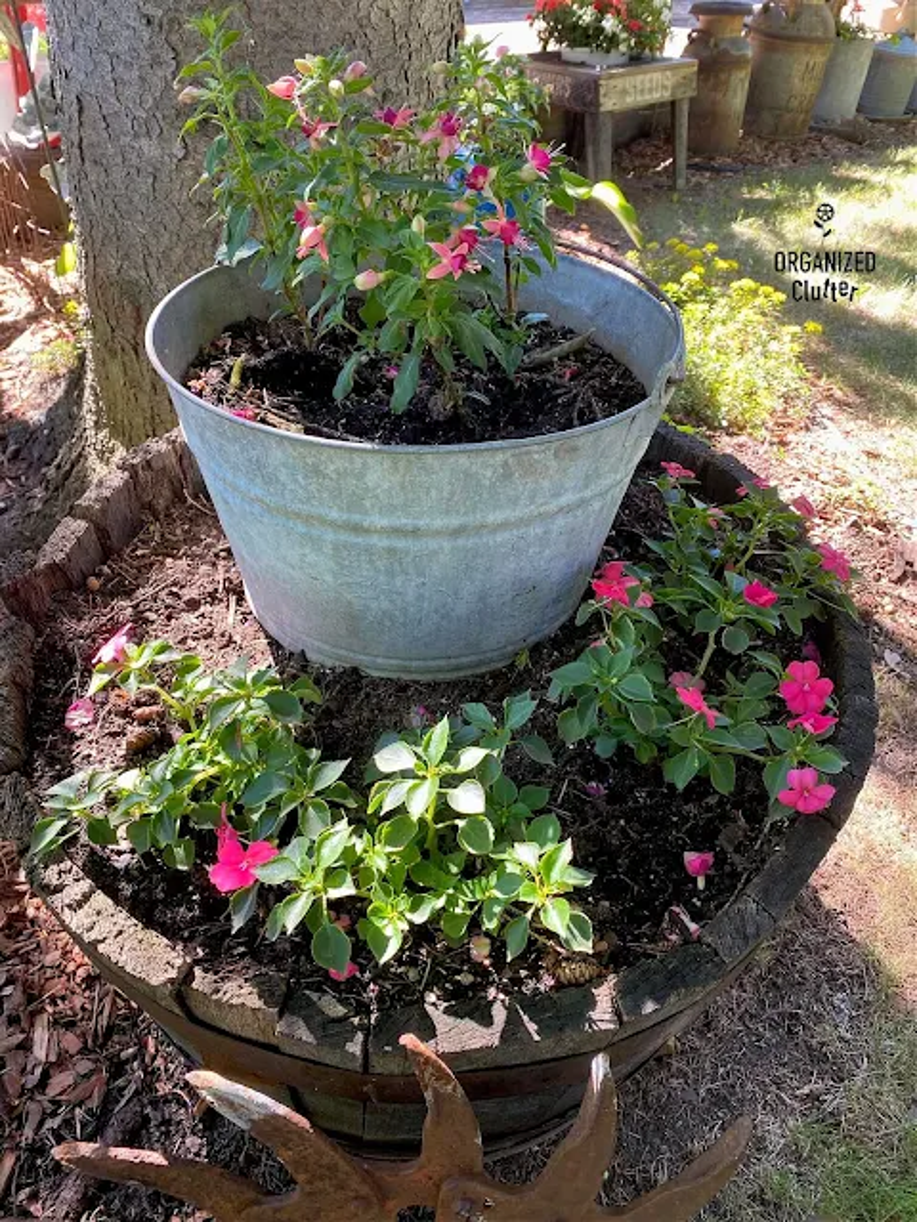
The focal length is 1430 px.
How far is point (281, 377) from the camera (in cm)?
114.0
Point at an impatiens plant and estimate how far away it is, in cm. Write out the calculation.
Location: (323, 823)
Edge pixels: (67, 720), (587, 884)
Apparent span = sqrt((587 - 67)^2 + (884 - 720)^2) = 545 px
True span ≈ 36.2 cm
Distance = focal length * true span / apparent span = 1430 * 36.2 / 545 = 95.0 cm
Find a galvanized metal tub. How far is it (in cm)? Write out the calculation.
Location: (419, 505)
Edge pixels: (220, 520), (637, 463)
Apparent span = sqrt((637 - 220)^2 + (520 - 463)^2) = 421 px
True span ≈ 29.7 cm
Distance = focal length * true span / apparent span = 1430 * 29.7 / 421 = 100.9 cm
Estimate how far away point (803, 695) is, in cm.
101.0
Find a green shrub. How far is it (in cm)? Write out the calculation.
Location: (728, 338)
Edge pixels: (677, 239), (768, 419)
Apparent span = sqrt((768 - 677)^2 + (419 - 239)^2) = 202 px
True span ≈ 28.7 cm
Distance = focal length * true span / apparent span = 1430 * 28.7 / 202 = 203.2 cm
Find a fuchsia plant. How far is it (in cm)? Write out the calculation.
Location: (388, 205)
Edge pixels: (186, 90), (526, 277)
Apparent span = sqrt((526 - 186)^2 + (277 - 90)^2) = 388 px
True span ≈ 26.6 cm
Distance = focal length * true span / apparent span = 1430 * 26.6 / 388 = 98.0 cm
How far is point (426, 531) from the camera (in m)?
0.96
